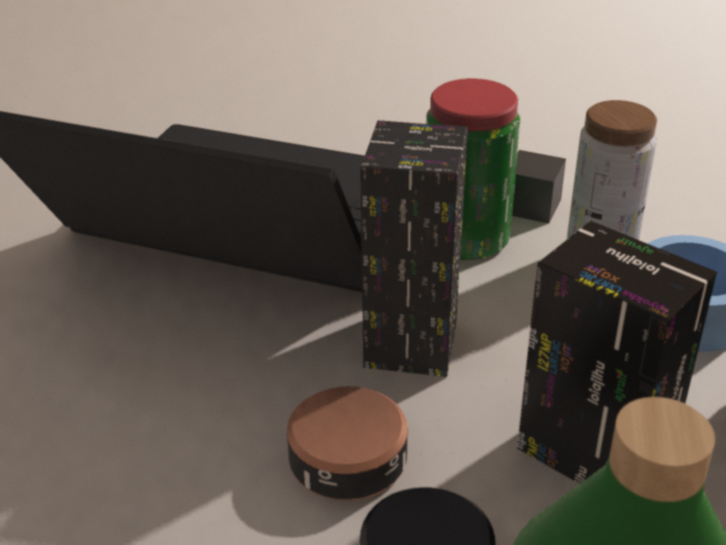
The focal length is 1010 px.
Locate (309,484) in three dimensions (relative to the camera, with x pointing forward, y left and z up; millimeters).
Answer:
(697, 37, -146)

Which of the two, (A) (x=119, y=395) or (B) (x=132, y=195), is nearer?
(A) (x=119, y=395)

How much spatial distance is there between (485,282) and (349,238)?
16.4cm

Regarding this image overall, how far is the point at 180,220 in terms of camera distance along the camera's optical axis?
866 mm

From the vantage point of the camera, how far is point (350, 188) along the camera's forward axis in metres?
1.010

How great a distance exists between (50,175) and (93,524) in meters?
0.319

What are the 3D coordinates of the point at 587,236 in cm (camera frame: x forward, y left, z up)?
(66.0, -14.6, 2.3)

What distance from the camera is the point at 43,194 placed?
2.978 ft

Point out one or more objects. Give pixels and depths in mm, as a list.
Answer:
- cube (537,185): 958 mm
- can (347,442): 695 mm
- jar (613,167): 833 mm

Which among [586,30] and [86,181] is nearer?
[86,181]

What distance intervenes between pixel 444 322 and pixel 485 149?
17.2 cm

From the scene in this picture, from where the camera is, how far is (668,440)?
0.313m

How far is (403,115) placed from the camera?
3.808 feet

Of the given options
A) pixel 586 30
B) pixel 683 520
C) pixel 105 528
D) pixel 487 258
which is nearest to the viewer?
pixel 683 520

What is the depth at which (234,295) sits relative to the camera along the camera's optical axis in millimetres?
889

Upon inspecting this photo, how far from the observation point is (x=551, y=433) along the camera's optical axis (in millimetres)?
703

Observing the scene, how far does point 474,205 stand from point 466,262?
62mm

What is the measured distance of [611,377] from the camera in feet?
2.103
